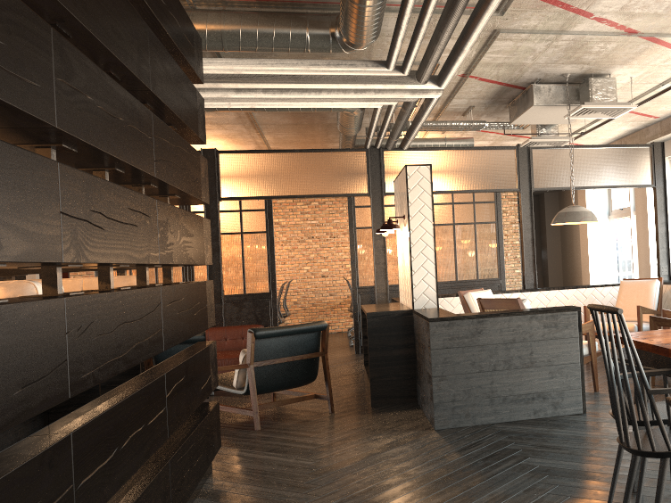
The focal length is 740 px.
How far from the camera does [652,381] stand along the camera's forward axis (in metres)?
6.25

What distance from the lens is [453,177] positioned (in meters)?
9.70

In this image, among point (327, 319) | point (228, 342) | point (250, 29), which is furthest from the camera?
point (327, 319)

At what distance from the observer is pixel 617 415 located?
2811 mm

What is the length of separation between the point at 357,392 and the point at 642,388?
183 inches

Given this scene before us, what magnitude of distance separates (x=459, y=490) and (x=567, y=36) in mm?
3960

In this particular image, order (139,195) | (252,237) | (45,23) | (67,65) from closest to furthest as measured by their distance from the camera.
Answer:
(45,23)
(67,65)
(139,195)
(252,237)

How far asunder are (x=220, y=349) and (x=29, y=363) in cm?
687

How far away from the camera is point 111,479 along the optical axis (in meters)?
2.72

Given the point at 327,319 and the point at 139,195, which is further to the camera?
the point at 327,319

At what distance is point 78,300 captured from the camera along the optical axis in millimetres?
2494

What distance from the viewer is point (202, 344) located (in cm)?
487

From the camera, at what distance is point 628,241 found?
12464mm

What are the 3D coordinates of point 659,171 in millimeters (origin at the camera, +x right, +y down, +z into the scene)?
(4468, -1133, 9694)

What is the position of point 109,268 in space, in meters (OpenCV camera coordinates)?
(-0.87, 0.07, 3.31)

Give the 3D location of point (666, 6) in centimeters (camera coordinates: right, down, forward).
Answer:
(247, -188, 525)

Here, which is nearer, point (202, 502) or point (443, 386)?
point (202, 502)

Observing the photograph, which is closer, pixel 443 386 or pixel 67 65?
pixel 67 65

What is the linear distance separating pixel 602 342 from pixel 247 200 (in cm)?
724

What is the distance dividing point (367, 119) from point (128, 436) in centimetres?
727

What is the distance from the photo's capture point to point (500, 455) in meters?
4.56

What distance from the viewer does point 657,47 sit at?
20.7 feet

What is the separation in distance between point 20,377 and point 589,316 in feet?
22.9
